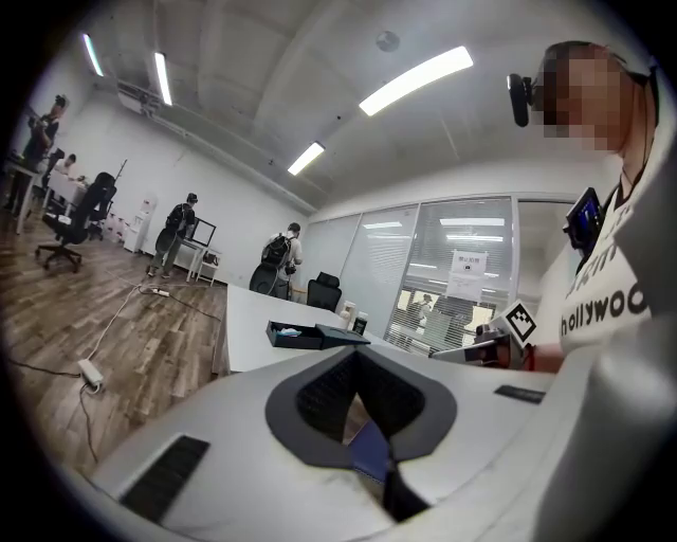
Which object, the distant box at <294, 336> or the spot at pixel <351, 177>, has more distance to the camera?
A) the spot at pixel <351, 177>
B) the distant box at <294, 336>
A
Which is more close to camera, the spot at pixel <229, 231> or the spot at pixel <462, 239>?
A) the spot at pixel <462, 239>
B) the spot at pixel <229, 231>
A
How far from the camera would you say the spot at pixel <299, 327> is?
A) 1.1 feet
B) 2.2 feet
B
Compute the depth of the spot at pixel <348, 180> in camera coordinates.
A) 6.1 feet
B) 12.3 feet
B
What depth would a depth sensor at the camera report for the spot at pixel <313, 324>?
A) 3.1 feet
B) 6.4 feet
A
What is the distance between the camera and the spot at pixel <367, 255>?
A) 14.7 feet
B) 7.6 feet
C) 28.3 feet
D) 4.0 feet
B
